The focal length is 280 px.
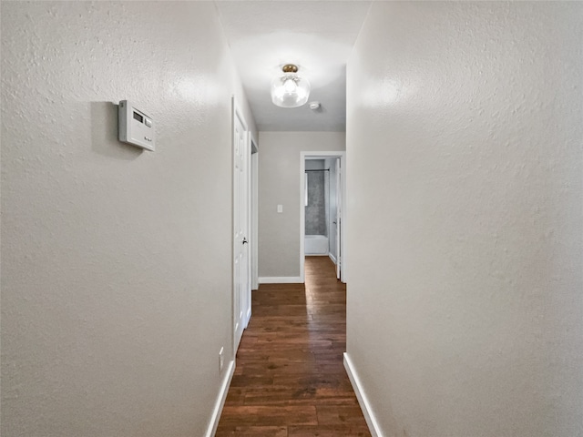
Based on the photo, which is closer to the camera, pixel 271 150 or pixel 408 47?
pixel 408 47

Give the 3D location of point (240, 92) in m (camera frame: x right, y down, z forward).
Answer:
(-0.43, -1.05, 2.36)

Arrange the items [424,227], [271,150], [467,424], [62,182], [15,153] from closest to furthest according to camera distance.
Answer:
[15,153] < [62,182] < [467,424] < [424,227] < [271,150]

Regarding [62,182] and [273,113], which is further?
[273,113]

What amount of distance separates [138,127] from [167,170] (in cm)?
24

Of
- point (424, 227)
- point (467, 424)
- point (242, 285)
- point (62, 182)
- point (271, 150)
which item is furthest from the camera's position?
point (271, 150)

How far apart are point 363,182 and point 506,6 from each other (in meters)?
1.11

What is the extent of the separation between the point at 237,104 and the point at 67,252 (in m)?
1.90

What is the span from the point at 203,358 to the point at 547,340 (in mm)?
1281

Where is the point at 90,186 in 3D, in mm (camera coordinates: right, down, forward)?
(-405, -65, 573)

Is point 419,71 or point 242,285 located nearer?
point 419,71

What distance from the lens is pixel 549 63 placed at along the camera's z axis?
0.52m

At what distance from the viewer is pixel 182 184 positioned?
3.55 feet

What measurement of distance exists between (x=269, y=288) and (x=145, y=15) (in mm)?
3588

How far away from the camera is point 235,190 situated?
2146 millimetres

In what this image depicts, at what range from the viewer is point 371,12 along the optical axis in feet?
4.89

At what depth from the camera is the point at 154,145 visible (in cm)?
83

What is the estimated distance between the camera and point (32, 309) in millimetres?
451

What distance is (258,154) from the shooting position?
13.2ft

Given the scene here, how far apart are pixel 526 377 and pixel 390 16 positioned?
1.39m

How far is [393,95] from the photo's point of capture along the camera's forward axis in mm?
1235

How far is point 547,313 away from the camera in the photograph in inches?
20.8

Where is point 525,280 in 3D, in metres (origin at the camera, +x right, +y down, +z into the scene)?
(0.47, 0.13, 0.57)
